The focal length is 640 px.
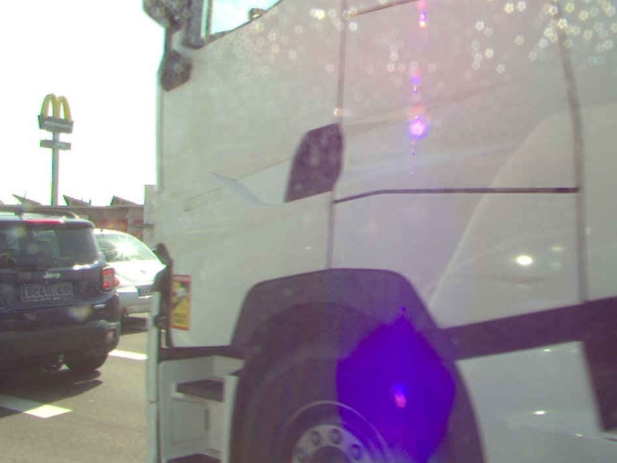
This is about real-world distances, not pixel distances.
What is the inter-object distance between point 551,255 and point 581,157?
31cm

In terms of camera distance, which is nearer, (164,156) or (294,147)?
(294,147)

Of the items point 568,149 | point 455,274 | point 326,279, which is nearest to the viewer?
point 568,149

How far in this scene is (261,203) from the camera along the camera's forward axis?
2771 millimetres

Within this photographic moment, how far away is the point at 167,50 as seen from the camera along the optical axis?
10.1ft

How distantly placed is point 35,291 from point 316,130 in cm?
446

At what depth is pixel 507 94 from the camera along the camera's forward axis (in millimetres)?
2077

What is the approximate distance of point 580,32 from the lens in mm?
1904

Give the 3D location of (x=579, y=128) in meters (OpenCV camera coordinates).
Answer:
(0.85, -0.31, 1.91)

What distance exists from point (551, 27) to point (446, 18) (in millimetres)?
376

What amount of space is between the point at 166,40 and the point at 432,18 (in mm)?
1345

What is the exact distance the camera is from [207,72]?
2.95 metres

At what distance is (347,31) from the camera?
8.19 ft

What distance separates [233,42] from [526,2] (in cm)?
133

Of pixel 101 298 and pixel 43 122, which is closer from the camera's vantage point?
pixel 101 298

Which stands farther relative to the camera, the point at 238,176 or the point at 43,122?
the point at 43,122

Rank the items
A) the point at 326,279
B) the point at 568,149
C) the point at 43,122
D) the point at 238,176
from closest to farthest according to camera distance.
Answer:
the point at 568,149
the point at 326,279
the point at 238,176
the point at 43,122

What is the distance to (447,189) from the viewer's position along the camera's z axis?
7.25 ft

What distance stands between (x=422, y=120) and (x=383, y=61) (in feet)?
0.90

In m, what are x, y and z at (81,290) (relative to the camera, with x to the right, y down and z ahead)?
(-2.10, 0.52, 6.46)

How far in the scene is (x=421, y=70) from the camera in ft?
7.45

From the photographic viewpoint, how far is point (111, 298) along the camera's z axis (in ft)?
22.5

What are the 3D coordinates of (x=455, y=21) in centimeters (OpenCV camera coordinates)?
(51, -70, 218)
